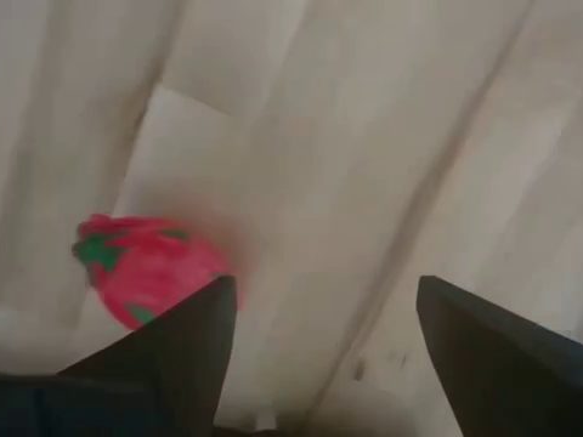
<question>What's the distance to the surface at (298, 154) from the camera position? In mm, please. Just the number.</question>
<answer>181</answer>
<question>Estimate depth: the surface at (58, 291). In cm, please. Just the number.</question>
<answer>18.9</answer>
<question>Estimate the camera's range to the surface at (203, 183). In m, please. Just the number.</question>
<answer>0.181</answer>
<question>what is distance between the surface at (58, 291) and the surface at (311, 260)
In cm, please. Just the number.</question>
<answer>12.3</answer>
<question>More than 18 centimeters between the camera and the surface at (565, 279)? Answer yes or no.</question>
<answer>Yes.</answer>
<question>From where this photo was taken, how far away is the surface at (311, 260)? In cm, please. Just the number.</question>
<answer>19.8</answer>
